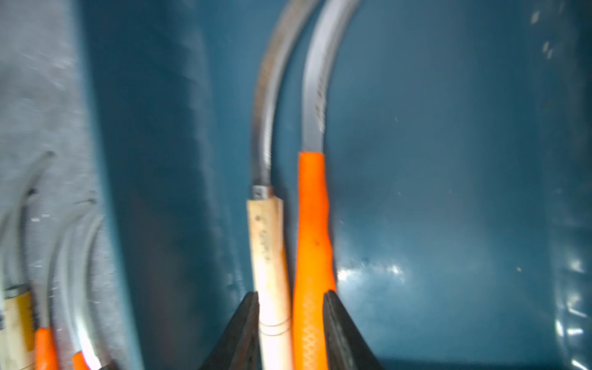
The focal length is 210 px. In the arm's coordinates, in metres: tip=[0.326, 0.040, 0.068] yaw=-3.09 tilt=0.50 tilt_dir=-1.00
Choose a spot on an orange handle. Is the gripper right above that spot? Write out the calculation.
Orange handle: pixel (315, 279)
Where the gripper would land: (307, 269)
Offset right in the picture ≈ 0.005 m
Offset up in the picture ≈ -0.005 m
Picture right, in the arm's axes = (cos(yaw), sin(yaw)) = (cos(-3.09), sin(-3.09)) = (-0.999, -0.052)
Picture up, in the arm's axes = (-sin(yaw), cos(yaw)) = (0.052, -0.999)
Move = offset right · picture right + offset up · picture up = 0.005 · (-0.999, -0.052) + (-0.005) · (0.052, -0.999) = (-0.005, 0.005) m
Target = tip + move = (0.326, 0.040) + (-0.005, 0.005) = (0.321, 0.045) m
Length of the move = √((-0.005)² + 0.005²) = 0.007 m
Lined up (within 0.02 m)? 0.007 < 0.02, so yes
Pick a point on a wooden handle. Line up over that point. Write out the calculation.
Wooden handle: pixel (266, 210)
Where the gripper would land: (307, 269)
Offset right in the picture ≈ -0.027 m
Offset up in the picture ≈ 0.033 m
Picture right, in the arm's axes = (cos(yaw), sin(yaw)) = (cos(-3.09), sin(-3.09)) = (-0.999, -0.052)
Picture up, in the arm's axes = (-sin(yaw), cos(yaw)) = (0.052, -0.999)
Move = offset right · picture right + offset up · picture up = -0.027 · (-0.999, -0.052) + 0.033 · (0.052, -0.999) = (0.029, -0.032) m
Target = tip + move = (0.326, 0.040) + (0.029, -0.032) = (0.355, 0.008) m
Length of the move = √(0.029² + (-0.032)²) = 0.043 m
Lined up to begin with (within 0.02 m)? 0.043 ≥ 0.02, so no
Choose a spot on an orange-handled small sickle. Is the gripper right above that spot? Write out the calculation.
Orange-handled small sickle: pixel (77, 357)
Where the gripper would land: (307, 269)
Offset right in the picture ≈ -0.256 m
Offset up in the picture ≈ -0.129 m
Picture right, in the arm's axes = (cos(yaw), sin(yaw)) = (cos(-3.09), sin(-3.09)) = (-0.999, -0.052)
Picture up, in the arm's axes = (-sin(yaw), cos(yaw)) = (0.052, -0.999)
Move = offset right · picture right + offset up · picture up = -0.256 · (-0.999, -0.052) + (-0.129) · (0.052, -0.999) = (0.249, 0.142) m
Target = tip + move = (0.326, 0.040) + (0.249, 0.142) = (0.575, 0.182) m
Length of the move = √(0.249² + 0.142²) = 0.287 m
Lined up (within 0.02 m)? 0.287 ≥ 0.02, so no
